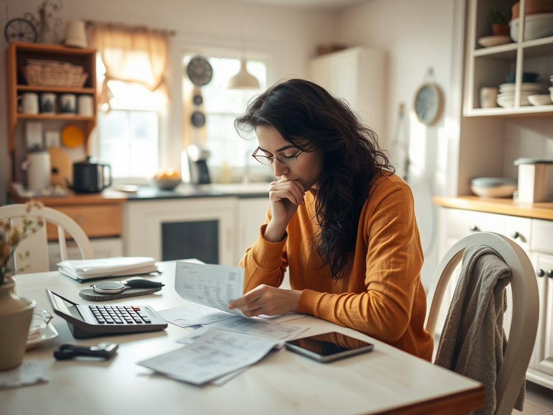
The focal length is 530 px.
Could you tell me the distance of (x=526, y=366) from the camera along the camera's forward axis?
43.5 inches

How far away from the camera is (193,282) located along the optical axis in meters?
1.23

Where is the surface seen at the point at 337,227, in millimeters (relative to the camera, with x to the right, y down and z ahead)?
(160, 52, 1405)

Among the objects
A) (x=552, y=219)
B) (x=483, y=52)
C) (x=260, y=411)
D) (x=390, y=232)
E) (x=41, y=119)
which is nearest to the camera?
(x=260, y=411)

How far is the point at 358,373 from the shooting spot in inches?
35.6

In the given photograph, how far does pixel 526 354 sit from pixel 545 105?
203 cm

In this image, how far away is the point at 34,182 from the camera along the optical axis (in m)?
3.53

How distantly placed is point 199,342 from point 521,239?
6.73ft

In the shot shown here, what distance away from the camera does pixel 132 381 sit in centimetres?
87

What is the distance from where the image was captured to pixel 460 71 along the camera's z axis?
10.3 feet

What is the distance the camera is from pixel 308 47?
189 inches

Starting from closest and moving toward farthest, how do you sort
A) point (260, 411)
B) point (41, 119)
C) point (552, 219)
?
1. point (260, 411)
2. point (552, 219)
3. point (41, 119)

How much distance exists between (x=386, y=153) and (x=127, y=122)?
2039 mm

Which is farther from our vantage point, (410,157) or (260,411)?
(410,157)

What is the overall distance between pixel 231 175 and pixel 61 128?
1.42 metres

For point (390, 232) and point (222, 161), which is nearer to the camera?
point (390, 232)

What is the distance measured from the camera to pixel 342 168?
4.68 feet

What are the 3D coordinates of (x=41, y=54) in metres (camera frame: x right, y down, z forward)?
(-1.60, -1.05, 3.64)

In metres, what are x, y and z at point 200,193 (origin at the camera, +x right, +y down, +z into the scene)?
(-0.52, -0.09, 3.66)

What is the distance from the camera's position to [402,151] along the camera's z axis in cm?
421

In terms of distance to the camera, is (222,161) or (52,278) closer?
(52,278)

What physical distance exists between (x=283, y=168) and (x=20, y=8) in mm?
3108

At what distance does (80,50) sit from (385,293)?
311cm
